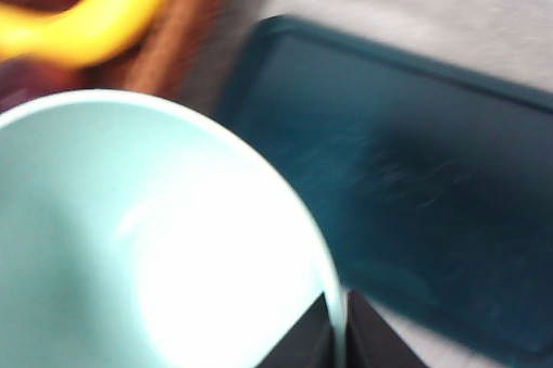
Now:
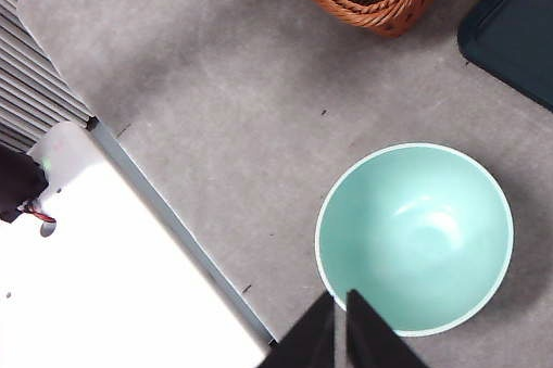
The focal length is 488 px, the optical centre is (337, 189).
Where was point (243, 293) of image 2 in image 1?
out of view
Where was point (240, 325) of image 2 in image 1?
out of view
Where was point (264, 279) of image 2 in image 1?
out of view
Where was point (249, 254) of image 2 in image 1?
out of view
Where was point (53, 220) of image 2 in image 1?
out of view
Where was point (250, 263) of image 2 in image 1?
out of view
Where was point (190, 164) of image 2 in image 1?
out of view
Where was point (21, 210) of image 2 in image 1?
out of view
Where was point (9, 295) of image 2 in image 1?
out of view
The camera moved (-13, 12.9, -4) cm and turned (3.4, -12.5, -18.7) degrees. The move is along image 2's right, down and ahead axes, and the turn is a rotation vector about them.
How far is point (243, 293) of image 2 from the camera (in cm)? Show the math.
Match in image 1: out of view, so can't triangulate
Depth ≈ 37.8 cm
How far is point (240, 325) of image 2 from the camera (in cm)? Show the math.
Match in image 1: out of view, so can't triangulate
Depth ≈ 37.2 cm
